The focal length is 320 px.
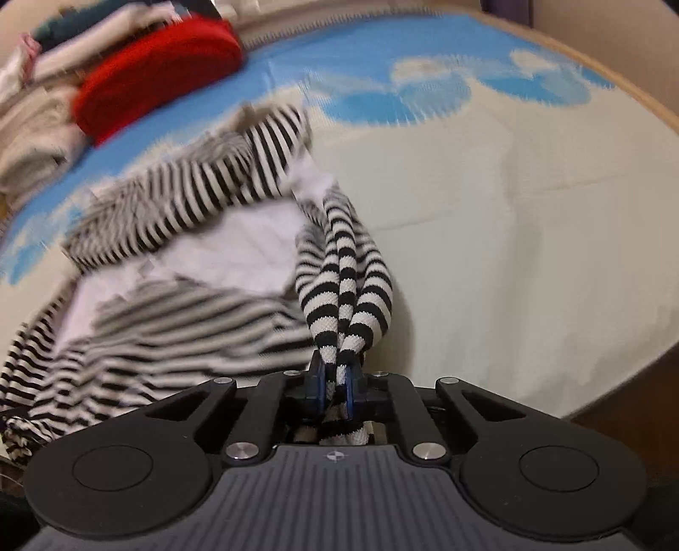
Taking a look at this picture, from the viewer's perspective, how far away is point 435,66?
19.73 inches

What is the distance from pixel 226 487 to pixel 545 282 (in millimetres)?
251

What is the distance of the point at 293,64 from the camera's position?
2.203 ft

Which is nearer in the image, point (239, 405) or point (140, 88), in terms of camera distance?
point (239, 405)

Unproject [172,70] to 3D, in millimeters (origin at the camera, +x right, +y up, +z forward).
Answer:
(-470, 619, 664)

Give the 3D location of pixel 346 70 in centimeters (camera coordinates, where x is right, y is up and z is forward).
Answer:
(2.0, 46.0, 56.5)

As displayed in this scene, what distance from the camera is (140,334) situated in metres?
0.259

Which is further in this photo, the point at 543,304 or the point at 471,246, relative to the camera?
the point at 471,246

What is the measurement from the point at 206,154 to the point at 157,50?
620 mm

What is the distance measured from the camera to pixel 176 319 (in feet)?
0.839

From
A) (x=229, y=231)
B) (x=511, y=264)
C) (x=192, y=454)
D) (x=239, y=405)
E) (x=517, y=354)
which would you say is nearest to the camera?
(x=192, y=454)

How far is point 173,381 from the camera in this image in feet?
0.736

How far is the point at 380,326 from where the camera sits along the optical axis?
145 mm

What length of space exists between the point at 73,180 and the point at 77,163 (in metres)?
0.136

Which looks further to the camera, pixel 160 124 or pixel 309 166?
pixel 160 124

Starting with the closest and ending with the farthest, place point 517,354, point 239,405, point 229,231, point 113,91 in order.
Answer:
1. point 239,405
2. point 517,354
3. point 229,231
4. point 113,91

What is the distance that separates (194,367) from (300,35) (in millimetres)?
1181

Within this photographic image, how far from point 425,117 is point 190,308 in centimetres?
38.1

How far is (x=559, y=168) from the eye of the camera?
0.918 feet

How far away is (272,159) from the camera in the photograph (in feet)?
1.194

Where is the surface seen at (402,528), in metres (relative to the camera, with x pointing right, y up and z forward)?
(0.010, -0.038, 0.038)

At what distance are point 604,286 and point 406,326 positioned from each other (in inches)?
6.99

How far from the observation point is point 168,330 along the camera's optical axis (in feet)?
0.831
